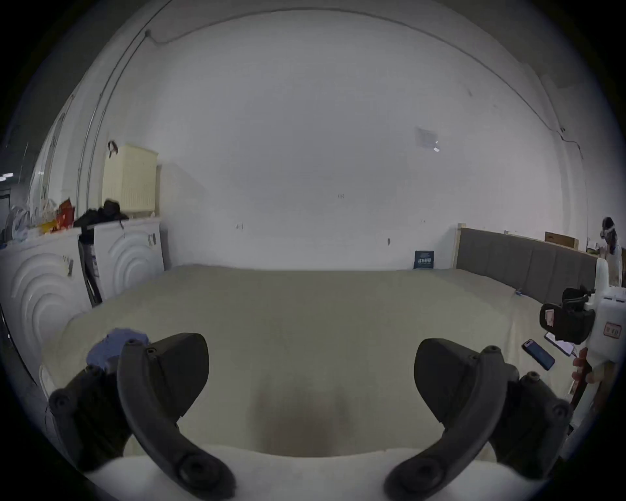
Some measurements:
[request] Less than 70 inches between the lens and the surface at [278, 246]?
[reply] Yes
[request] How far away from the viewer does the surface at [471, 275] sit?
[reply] The camera sees the surface at [471, 275] at a depth of 35.5 inches.
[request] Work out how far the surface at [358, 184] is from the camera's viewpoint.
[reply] The estimated depth of the surface at [358, 184] from the camera is 43.6 inches.
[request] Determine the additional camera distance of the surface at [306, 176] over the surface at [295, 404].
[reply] The extra depth of the surface at [306, 176] over the surface at [295, 404] is 33.0 inches.
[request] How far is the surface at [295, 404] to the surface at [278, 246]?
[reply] The Euclidean distance from the surface at [295, 404] to the surface at [278, 246] measures 38.5 inches.
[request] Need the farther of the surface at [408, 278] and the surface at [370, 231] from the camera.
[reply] Between the surface at [408, 278] and the surface at [370, 231], the more distant from the lens is the surface at [370, 231].
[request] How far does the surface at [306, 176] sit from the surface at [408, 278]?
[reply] The surface at [408, 278] and the surface at [306, 176] are 33.6 inches apart.
